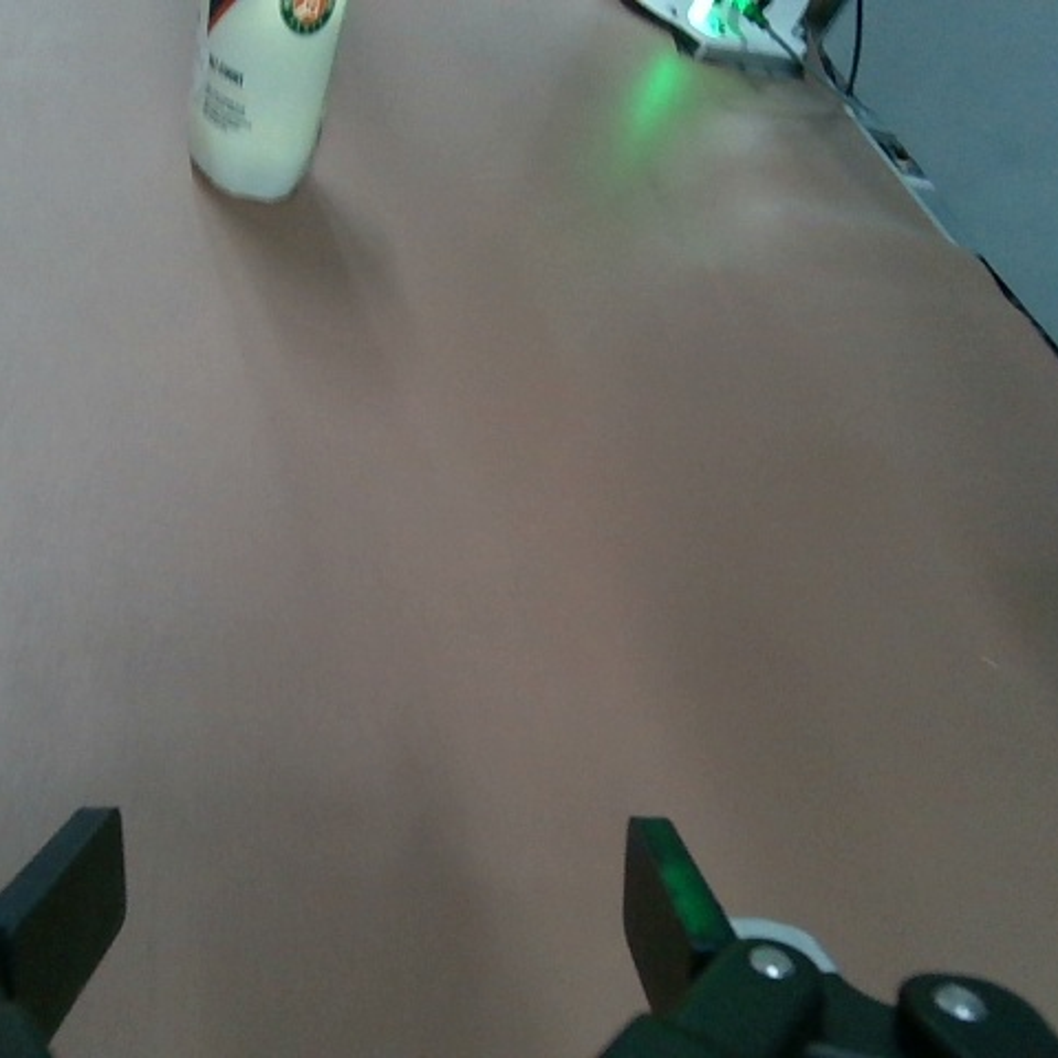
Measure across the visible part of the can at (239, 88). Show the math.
Physical size ≈ 7.0 cm
Edge pixels: (192, 79), (324, 106)
Size in the image = √((324 − 192)² + (106 − 79)²) = 135 px
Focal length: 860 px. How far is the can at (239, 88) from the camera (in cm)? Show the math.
Depth = focal length × physical size ÷ size in the image = 860 × 7.0 ÷ 135 = 44.6 cm
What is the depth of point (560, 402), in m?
0.481
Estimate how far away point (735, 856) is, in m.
0.353
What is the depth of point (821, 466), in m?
0.520
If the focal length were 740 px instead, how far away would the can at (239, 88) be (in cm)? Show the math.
Depth = focal length × physical size ÷ size in the image = 740 × 7.0 ÷ 135 = 38.4 cm
